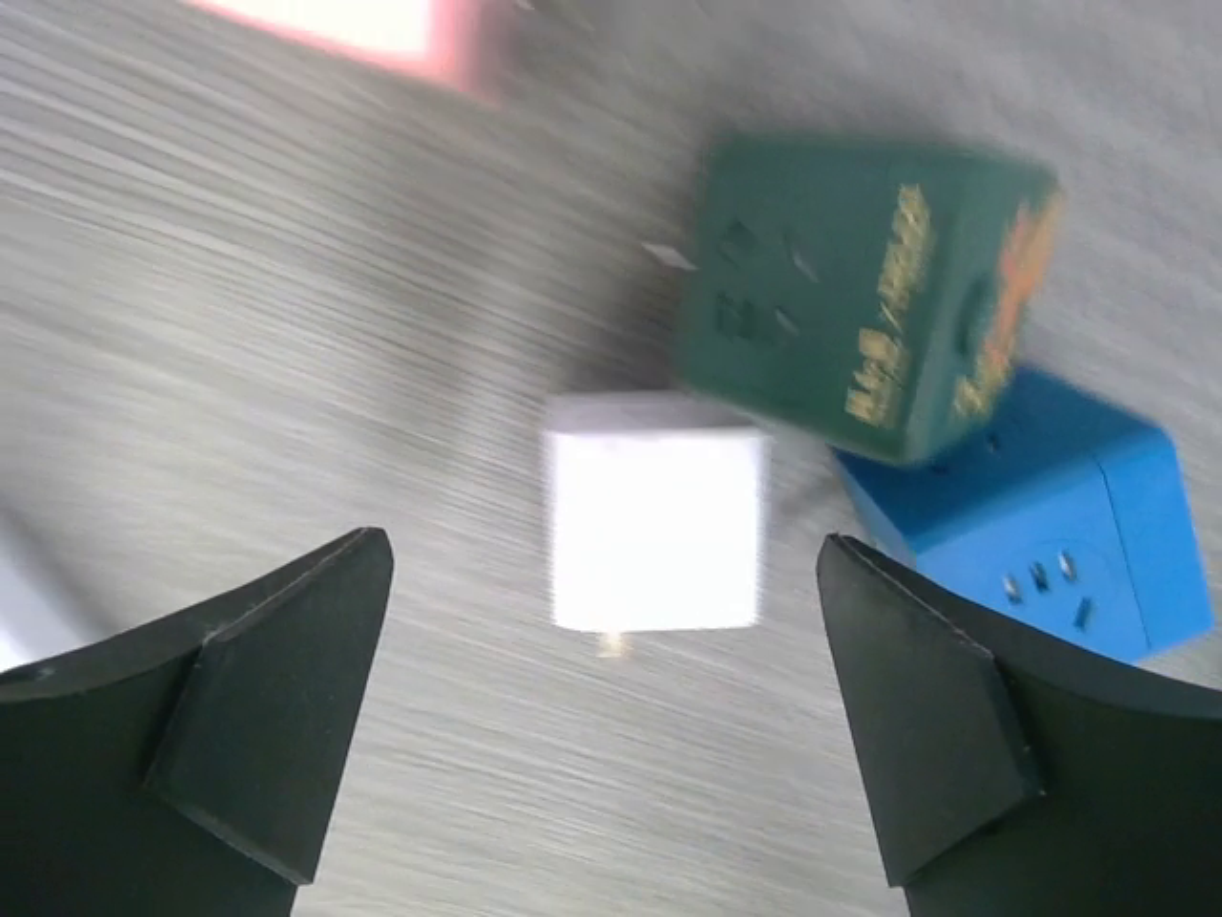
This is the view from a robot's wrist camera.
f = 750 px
Q: Turn this picture upside down. Is the dark green cube socket near (860, 306) then on the right or left of the white plug?
A: left
Q: If the white plug were pushed straight away from the dark green cube socket near (860, 306), which way would it move from the camera's view, right or left?
A: left
